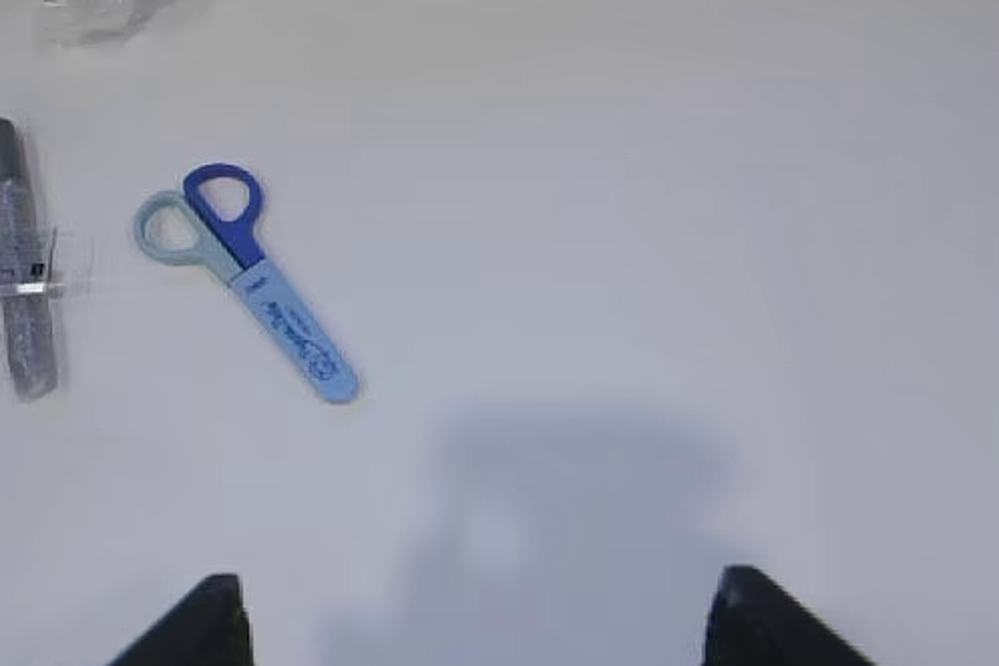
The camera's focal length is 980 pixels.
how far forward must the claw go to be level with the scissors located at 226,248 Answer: 28.3 cm
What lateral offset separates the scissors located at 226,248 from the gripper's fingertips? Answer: left by 9.2 cm
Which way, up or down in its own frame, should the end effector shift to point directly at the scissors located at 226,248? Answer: down
